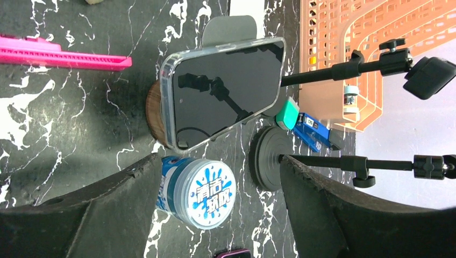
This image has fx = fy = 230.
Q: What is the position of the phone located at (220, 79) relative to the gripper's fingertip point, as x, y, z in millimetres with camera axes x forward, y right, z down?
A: [32, 0, -58]
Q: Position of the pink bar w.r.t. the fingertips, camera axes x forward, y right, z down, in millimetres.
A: [12, -132, -74]
